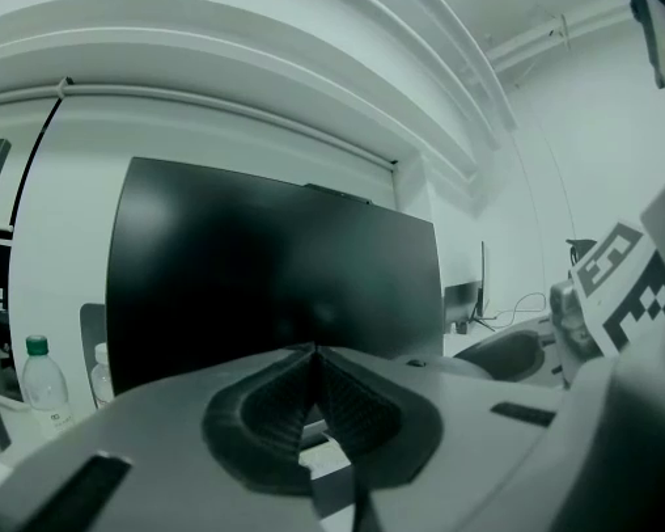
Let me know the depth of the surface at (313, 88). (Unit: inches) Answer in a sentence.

The estimated depth of the surface at (313, 88) from the camera is 23.7 in.

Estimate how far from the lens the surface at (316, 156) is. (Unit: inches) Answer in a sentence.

Along the camera's viewing axis, the surface at (316, 156) is 33.0 in out.

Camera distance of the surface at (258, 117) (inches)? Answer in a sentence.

Seen from the camera, the surface at (258, 117) lies at a depth of 26.0 in.

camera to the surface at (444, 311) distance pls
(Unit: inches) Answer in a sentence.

The camera depth at the surface at (444, 311) is 35.9 in.

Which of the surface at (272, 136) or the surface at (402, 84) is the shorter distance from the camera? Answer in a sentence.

Looking at the surface at (272, 136) and the surface at (402, 84), the camera sits closer to the surface at (272, 136).

